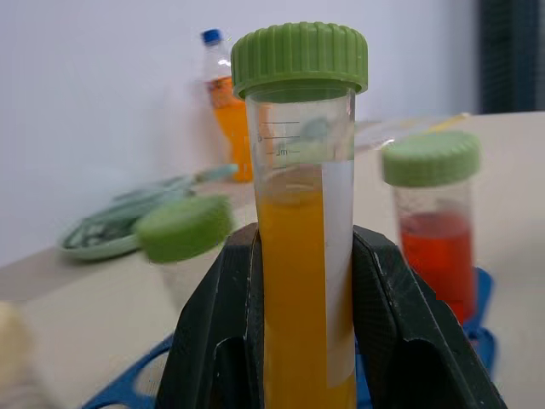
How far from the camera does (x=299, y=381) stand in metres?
0.09

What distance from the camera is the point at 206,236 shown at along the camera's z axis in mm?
108

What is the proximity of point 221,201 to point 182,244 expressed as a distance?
2.0 cm

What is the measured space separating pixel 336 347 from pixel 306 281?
0.064ft

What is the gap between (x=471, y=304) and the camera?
0.14m

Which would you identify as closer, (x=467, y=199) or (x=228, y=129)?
(x=467, y=199)

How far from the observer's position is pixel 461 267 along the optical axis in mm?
131

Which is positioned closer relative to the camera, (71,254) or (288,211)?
(288,211)

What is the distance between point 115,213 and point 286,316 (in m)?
0.41

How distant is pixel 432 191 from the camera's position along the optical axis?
0.398ft

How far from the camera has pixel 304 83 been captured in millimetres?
72

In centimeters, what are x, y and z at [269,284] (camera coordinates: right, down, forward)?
(-0.1, 1.9, 8.4)

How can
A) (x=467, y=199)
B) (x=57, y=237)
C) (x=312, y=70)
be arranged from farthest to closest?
1. (x=57, y=237)
2. (x=467, y=199)
3. (x=312, y=70)

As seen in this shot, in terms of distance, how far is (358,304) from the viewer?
0.258 feet

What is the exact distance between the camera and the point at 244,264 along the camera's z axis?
0.07 m

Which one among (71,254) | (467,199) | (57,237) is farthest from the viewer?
(57,237)

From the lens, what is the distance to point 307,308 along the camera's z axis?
0.08m

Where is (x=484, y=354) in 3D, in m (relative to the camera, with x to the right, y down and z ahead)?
(0.096, 0.068, 0.152)

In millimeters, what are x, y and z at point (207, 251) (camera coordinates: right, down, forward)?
(-22, 15, 110)

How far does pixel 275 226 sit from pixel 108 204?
551mm

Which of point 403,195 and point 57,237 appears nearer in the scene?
point 403,195

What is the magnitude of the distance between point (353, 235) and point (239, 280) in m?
0.03

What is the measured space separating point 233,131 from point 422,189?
475 millimetres
